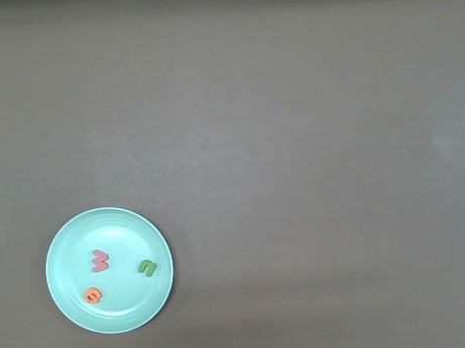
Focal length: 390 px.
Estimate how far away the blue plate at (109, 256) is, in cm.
60.8
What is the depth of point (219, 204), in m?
0.63
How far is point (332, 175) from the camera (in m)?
0.63
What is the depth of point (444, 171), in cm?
62.8
